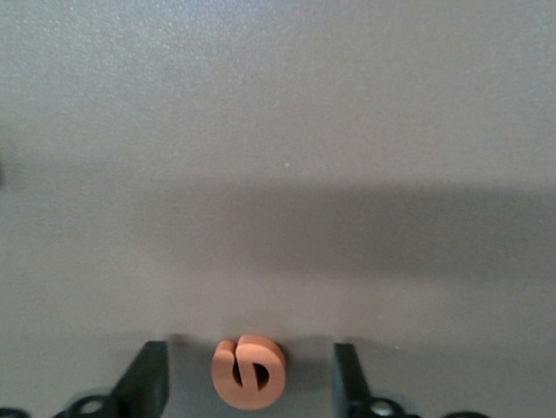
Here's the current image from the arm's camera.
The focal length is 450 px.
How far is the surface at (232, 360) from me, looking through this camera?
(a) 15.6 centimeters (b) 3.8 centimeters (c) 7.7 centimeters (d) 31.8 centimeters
a
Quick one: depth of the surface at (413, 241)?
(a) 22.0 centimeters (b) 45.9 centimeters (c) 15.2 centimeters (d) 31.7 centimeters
c
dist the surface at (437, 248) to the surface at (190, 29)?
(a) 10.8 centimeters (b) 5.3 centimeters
a
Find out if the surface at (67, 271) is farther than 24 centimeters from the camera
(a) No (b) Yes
a
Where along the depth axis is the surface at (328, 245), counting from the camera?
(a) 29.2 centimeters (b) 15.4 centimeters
b
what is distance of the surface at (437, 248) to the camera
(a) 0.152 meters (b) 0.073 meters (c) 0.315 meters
a
